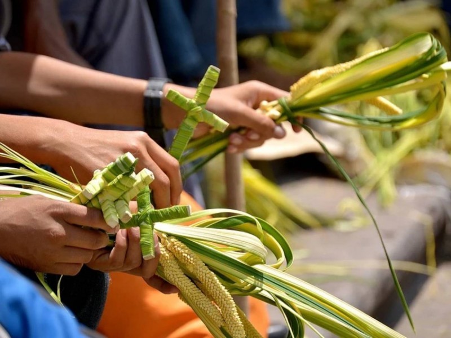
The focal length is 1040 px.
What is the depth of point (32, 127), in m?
1.081
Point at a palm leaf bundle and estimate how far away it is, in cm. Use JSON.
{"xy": [356, 87], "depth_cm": 121.2}
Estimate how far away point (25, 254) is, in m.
0.971
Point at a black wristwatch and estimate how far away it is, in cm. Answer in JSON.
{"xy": [154, 110], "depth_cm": 125.4}
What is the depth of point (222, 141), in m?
1.288
